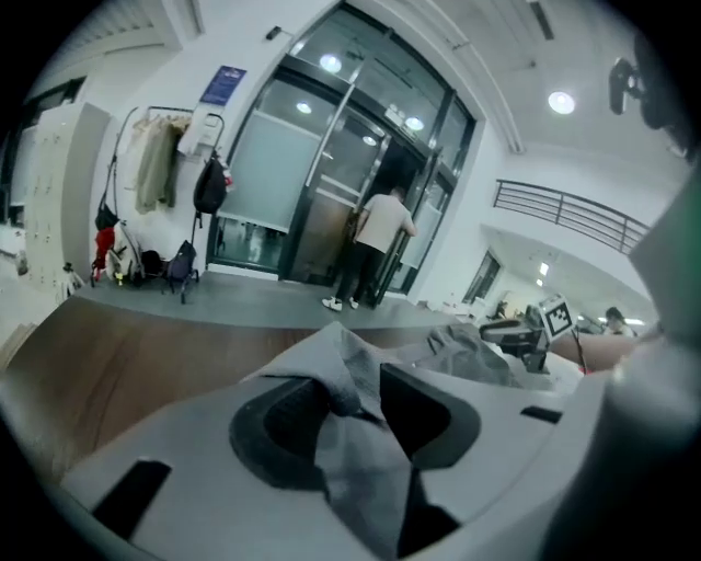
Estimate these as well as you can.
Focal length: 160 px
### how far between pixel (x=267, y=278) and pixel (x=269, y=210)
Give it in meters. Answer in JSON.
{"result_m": 0.84}

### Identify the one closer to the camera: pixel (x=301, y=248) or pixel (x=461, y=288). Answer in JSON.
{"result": "pixel (x=301, y=248)"}

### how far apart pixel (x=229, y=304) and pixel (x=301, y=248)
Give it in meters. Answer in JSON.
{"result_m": 1.11}

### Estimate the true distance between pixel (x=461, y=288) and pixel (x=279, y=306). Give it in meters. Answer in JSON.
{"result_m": 4.35}

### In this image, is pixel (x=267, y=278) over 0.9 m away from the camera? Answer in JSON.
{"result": true}

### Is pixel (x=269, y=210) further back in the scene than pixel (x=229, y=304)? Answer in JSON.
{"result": true}

